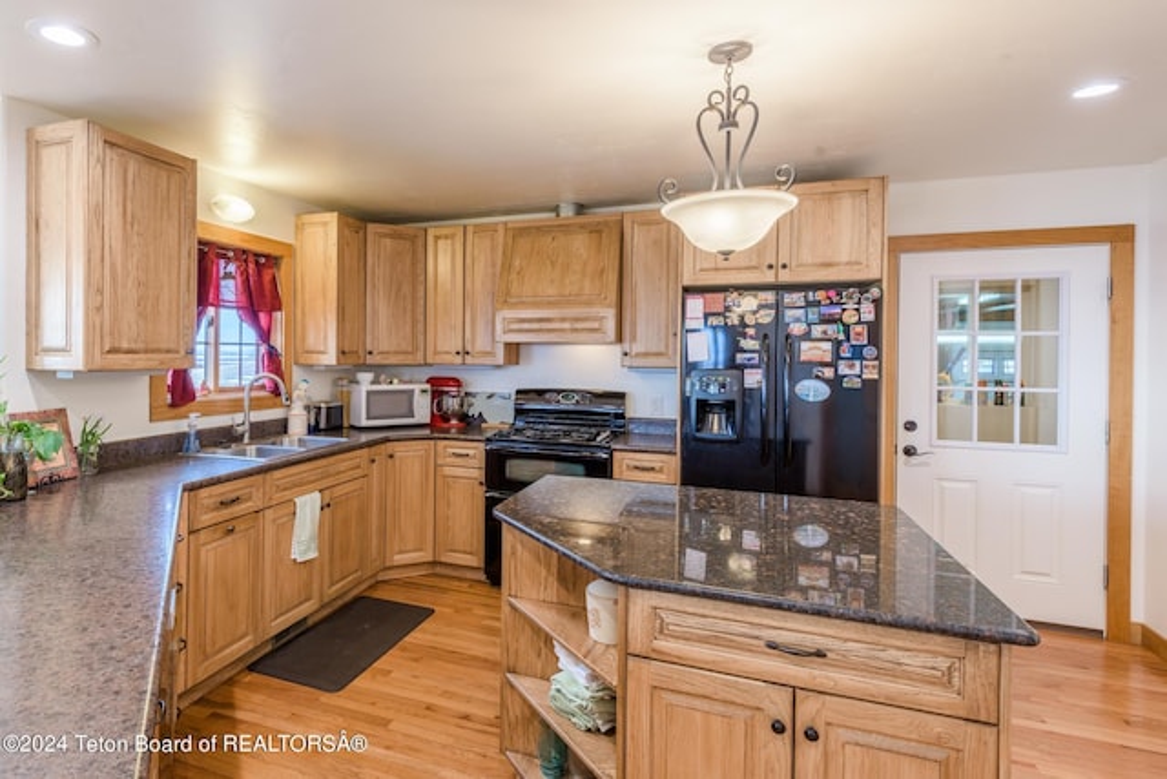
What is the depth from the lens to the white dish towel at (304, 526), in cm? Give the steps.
Edge pixels: (308, 493), (303, 562)
Physical span across the view ≈ 35.1 cm
Span in the image = sqrt((308 - 303)^2 + (562 - 493)^2) = 69 px
Focal length ≈ 570 px
Depth = focal length * physical span / span in the image = 570 * 35.1 / 69 = 290.0 cm
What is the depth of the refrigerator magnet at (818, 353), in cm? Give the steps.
Edge pixels: (799, 352), (833, 352)
Physical span across the view ≈ 17.3 cm
Span in the image = 833 - 799 = 34 px
Depth = focal length * physical span / span in the image = 570 * 17.3 / 34 = 290.0 cm
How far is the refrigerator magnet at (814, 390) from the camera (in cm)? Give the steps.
Edge pixels: (793, 390), (831, 390)
Physical span across the view ≈ 19.6 cm
Span in the image = 831 - 793 = 38 px
Depth = focal length * physical span / span in the image = 570 * 19.6 / 38 = 294.0 cm
